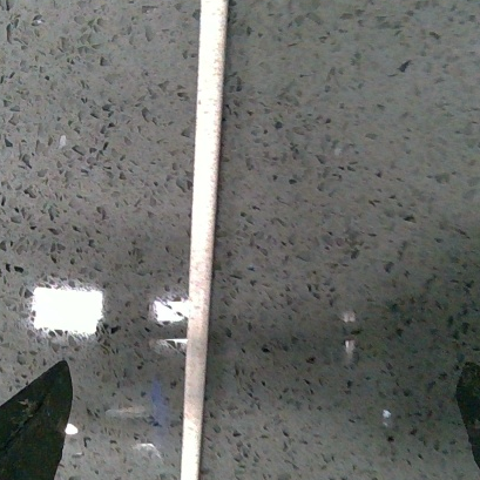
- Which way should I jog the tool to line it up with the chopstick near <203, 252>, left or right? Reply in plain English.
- With respect to the fingers, the chopstick near <203, 252> is located on the left.
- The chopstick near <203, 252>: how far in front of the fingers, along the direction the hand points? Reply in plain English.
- In the gripper's forward direction, the gap from the tips to the chopstick near <203, 252> measures 0.040 m.
